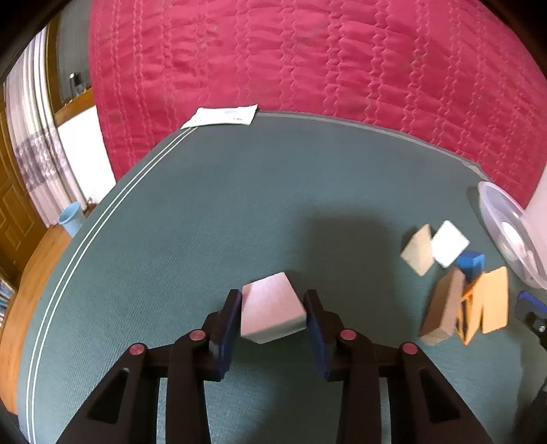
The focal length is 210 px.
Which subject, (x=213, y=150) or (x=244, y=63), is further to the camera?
(x=244, y=63)

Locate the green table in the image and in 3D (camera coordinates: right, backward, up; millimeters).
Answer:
(204, 222), at (-65, -188, 16)

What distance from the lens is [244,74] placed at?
36.3 cm

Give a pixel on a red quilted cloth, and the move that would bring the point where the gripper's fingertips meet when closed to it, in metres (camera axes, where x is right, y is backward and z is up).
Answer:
(291,61), offset (0.035, -0.202, 0.420)

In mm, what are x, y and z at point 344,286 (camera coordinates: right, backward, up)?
(51, -147, -35)

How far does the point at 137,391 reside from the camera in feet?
0.14

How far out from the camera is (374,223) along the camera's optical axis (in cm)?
19.1

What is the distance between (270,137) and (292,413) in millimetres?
348

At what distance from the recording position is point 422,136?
15.39 inches

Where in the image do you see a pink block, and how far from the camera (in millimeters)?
(269, 313), 107 millimeters

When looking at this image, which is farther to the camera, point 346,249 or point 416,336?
point 346,249

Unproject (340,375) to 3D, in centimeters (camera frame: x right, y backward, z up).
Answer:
(2.4, -6.3, -5.0)

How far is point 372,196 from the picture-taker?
0.717 feet

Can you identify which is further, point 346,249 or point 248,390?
point 346,249

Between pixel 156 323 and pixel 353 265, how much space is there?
0.16 m

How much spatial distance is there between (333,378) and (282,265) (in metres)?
0.10

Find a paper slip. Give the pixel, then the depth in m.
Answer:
[222,115], 0.377 m

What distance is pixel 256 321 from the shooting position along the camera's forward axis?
0.10 meters

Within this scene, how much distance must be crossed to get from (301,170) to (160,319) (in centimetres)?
21.8

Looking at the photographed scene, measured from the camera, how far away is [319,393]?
0.10 metres

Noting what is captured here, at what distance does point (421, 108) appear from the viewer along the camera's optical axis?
13.50 inches
